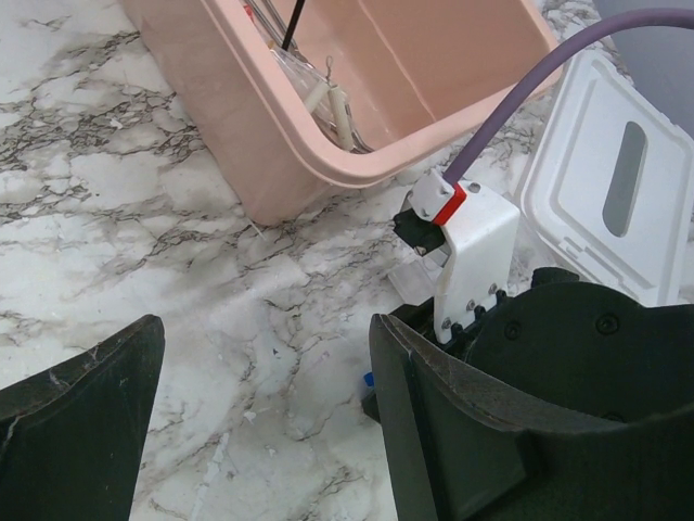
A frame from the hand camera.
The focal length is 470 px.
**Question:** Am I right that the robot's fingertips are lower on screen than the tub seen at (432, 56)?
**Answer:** yes

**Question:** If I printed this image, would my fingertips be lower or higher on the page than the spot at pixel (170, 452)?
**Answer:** higher

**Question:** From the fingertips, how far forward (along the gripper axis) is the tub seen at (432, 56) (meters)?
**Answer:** 0.28 m

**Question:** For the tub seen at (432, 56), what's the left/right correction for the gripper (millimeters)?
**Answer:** 119 mm right

